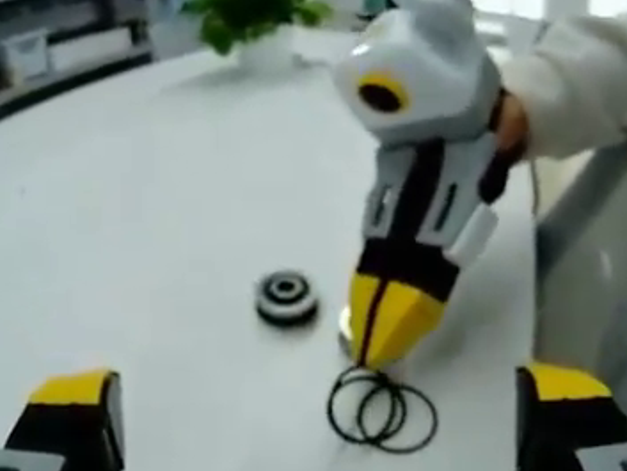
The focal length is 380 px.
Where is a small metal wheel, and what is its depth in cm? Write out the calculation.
Position in the image: (288, 297)
Opposite edges: (256, 305), (312, 292)
Size in pixels = sqrt((312 - 256)^2 + (305 - 292)^2) = 57 px
Physical size ≈ 3.7 cm
Distance from the camera = focal length * physical size / size in pixels = 380 * 3.7 / 57 = 24.7 cm
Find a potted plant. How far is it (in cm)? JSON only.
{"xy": [251, 2], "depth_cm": 77.1}
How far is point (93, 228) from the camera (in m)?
0.34
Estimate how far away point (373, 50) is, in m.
0.17
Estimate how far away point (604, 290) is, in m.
0.22
